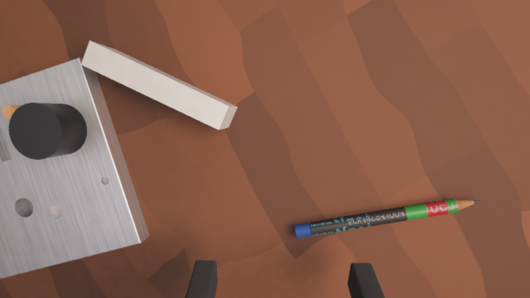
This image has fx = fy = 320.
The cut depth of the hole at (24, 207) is 9 mm.
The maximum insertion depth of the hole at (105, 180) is 4 mm.
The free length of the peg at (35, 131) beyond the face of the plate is 20 mm.
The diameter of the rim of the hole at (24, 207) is 12 mm.
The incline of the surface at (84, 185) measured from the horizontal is 0 deg.
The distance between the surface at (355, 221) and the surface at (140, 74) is 140 mm.
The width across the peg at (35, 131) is 29 mm.
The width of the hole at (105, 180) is 5 mm.
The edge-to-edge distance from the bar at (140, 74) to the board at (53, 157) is 8 mm.
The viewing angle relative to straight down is 9 deg.
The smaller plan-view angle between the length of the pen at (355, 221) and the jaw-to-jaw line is 13 deg.
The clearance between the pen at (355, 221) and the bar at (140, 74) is 69 mm.
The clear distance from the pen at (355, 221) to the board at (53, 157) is 90 mm.
